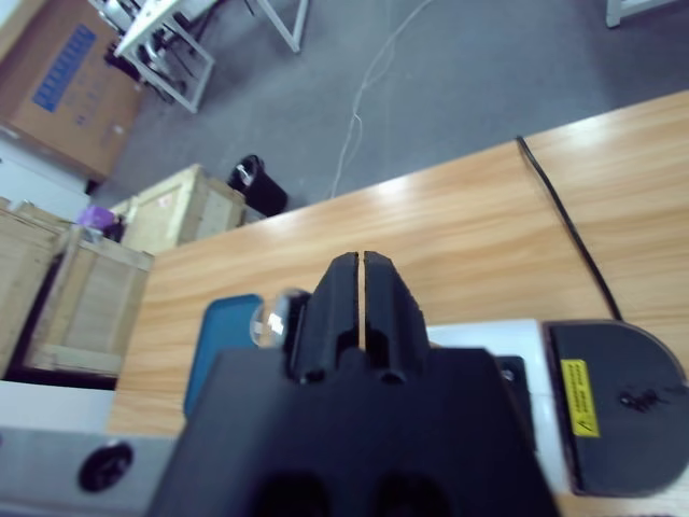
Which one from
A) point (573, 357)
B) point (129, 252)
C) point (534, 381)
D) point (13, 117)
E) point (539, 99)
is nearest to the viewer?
point (534, 381)

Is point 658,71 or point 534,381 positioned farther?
point 658,71

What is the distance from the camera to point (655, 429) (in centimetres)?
17.8

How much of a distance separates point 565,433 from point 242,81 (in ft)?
11.196

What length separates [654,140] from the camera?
1.248ft

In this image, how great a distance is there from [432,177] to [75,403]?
952 mm

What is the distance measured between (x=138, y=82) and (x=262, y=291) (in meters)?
5.219

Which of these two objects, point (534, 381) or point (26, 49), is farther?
point (26, 49)

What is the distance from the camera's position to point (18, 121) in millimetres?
3143

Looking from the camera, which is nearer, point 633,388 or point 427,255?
point 633,388

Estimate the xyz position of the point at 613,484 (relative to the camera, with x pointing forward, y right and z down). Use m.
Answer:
(0.180, 0.150, 0.122)

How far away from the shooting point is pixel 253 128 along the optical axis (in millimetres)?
2439

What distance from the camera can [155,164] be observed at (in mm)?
3197

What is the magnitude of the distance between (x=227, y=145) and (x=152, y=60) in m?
2.043

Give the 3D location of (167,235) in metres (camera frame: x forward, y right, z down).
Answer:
(1.263, -0.738, -0.151)

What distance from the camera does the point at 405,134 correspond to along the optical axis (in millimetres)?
1630

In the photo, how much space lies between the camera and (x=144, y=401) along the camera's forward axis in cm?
70.4

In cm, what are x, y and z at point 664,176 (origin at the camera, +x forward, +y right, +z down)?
(36.2, 36.2, -11.4)

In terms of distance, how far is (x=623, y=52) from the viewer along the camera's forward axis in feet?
3.956

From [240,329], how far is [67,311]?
65.9cm

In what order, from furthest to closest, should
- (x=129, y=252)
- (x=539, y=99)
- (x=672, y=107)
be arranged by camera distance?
(x=539, y=99) → (x=129, y=252) → (x=672, y=107)

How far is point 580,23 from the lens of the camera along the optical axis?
1.349m

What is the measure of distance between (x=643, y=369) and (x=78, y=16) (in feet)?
19.004
